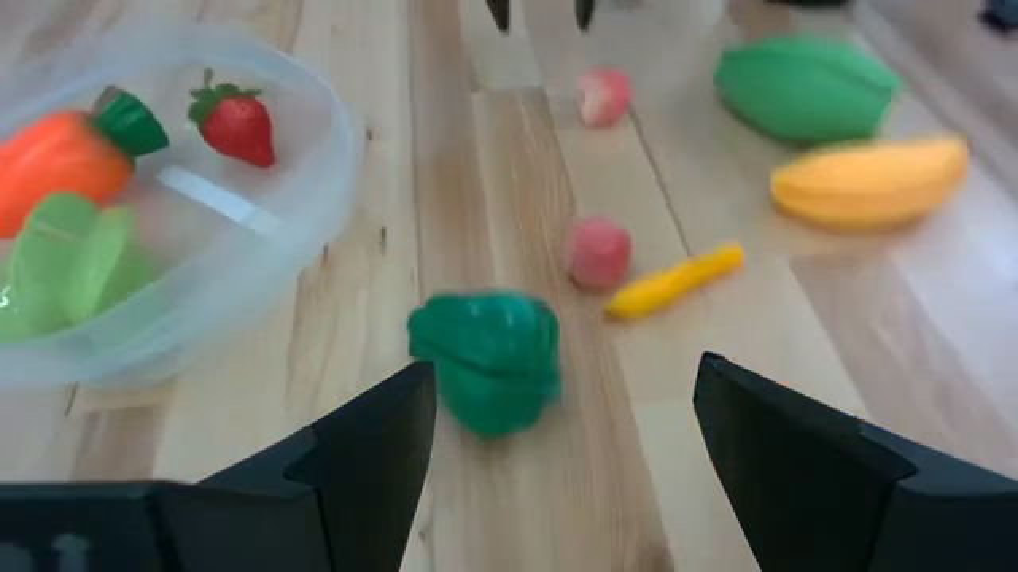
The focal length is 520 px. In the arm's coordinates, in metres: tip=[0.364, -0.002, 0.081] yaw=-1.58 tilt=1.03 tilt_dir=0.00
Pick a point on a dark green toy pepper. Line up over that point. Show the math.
Dark green toy pepper: pixel (484, 358)
Spot straight below the gripper: (549, 501)
Gap right in the image ≈ -0.020 m
Gap up in the image ≈ 0.031 m
Image right, in the arm's axes = (cos(yaw), sin(yaw)) = (cos(-1.58), sin(-1.58)) = (-0.009, -1.000)
Image up, in the arm's axes = (-sin(yaw), cos(yaw)) = (1.000, -0.009)
Move = gap right * image right + gap up * image up = -0.020 * (-0.009, -1.000) + 0.031 * (1.000, -0.009) = (0.031, 0.020) m
Goal = tip + move = (0.364, -0.002) + (0.031, 0.020) = (0.395, 0.018) m
Length of the move = sqrt(0.031^2 + 0.020^2) = 0.037 m
Lined up to begin with (within 0.02 m)? 0.037 >= 0.02, so no
